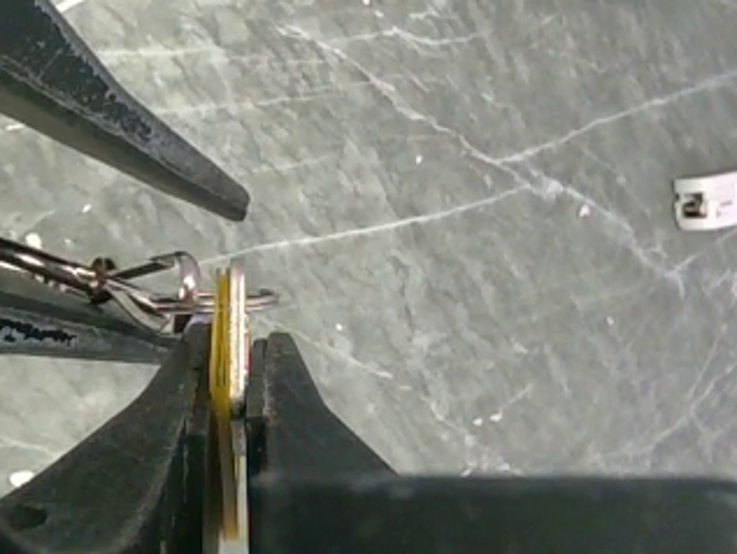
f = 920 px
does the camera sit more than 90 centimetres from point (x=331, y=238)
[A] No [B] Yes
[A] No
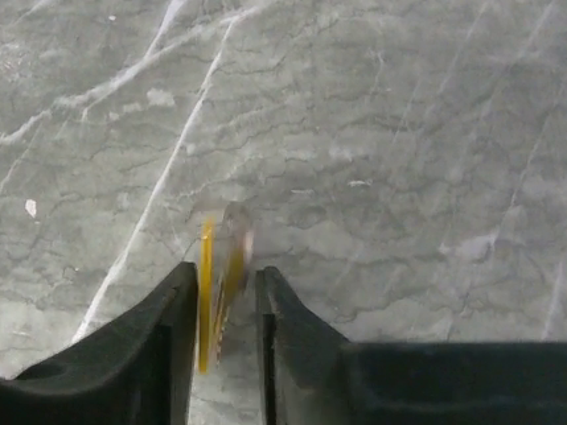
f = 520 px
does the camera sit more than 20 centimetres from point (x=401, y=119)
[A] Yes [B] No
[B] No
